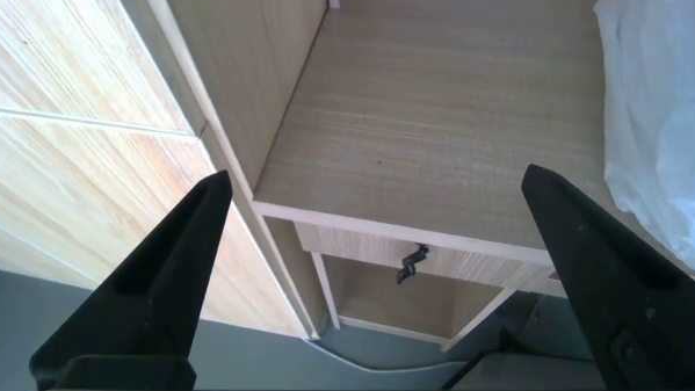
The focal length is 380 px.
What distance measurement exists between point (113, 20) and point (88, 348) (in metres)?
0.20

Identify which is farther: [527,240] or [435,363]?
[435,363]

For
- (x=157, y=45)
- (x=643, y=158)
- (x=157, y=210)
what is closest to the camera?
(x=157, y=45)

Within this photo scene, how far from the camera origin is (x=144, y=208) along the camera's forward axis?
0.41m

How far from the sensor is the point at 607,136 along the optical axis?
38.7cm

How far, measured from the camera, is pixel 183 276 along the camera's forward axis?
93 millimetres

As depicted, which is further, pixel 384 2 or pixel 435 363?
pixel 435 363

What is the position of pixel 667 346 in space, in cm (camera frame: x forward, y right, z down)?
(7.3, 6.1, 2.9)

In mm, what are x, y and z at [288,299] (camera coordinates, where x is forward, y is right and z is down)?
(634, -100, 176)

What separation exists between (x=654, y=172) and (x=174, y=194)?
1.386 ft

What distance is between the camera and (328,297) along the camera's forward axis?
0.74 meters

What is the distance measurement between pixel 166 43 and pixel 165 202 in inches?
7.90

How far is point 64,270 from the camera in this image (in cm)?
77.8

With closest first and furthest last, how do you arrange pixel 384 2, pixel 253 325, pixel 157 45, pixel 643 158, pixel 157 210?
pixel 157 45 → pixel 643 158 → pixel 157 210 → pixel 384 2 → pixel 253 325

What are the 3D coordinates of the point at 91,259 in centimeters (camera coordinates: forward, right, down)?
(63.1, -43.7, 10.9)

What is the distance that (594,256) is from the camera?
0.10 metres

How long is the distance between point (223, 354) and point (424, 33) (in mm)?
895

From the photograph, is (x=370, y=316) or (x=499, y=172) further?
(x=370, y=316)

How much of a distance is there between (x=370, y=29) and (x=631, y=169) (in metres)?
0.34

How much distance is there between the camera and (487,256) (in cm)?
41.6

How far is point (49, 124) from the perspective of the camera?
29.8 cm

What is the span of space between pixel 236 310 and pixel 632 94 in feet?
2.39

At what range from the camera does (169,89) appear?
24.1 centimetres
